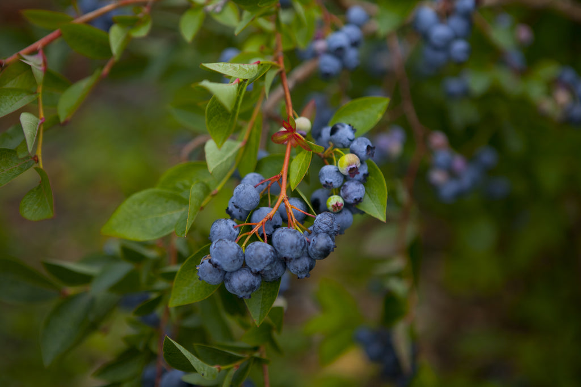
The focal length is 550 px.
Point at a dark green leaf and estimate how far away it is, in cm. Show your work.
Position in the image: (146, 215)
Edges: (101, 231), (187, 200)
Size in pixels = sqrt((187 - 101)**2 + (231 - 200)**2) = 91 px
Physical size ~ 4.2 cm
Depth = focal length * physical size / size in pixels = 550 * 4.2 / 91 = 25.4 cm
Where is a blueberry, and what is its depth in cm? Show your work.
Position in the image: (242, 283)
Edges: (223, 282), (260, 283)
Size in pixels = sqrt((260 - 223)**2 + (283 - 282)**2) = 37 px
Physical size ~ 1.4 cm
Depth = focal length * physical size / size in pixels = 550 * 1.4 / 37 = 20.8 cm
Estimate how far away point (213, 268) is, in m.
0.213
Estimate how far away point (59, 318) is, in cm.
29.8
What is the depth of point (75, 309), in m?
0.303
